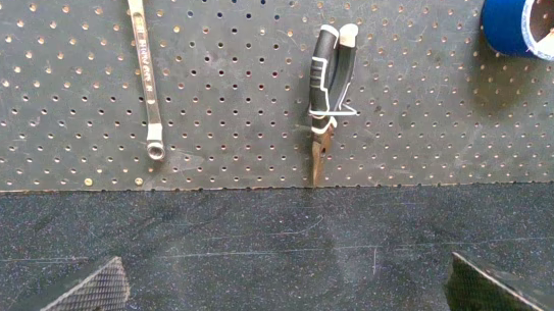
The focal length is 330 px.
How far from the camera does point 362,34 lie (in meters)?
0.311

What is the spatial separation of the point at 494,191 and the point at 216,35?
36.5 centimetres

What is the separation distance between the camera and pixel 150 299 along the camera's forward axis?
25.0 cm

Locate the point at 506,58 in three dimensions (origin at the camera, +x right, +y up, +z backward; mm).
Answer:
(237, 100, -337)

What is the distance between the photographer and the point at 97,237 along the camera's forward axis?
301 mm

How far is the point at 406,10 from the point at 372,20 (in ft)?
0.107

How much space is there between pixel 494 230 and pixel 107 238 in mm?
378

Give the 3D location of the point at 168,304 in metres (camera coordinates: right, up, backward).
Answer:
(-0.081, -0.111, -0.247)

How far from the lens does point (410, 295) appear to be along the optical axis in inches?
10.41

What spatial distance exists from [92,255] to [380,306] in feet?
0.790

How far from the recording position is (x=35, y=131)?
320 mm

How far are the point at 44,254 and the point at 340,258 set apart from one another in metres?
0.254

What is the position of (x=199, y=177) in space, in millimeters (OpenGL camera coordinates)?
(-85, -25, -362)

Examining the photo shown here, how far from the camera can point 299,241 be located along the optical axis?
12.20 inches

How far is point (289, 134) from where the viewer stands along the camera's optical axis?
0.351m

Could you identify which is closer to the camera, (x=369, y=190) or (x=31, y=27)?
(x=31, y=27)

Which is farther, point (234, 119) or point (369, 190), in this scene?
point (369, 190)

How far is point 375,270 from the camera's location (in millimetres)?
284

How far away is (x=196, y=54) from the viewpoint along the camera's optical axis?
0.999ft

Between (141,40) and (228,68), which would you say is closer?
(141,40)

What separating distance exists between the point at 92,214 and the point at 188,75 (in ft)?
0.546
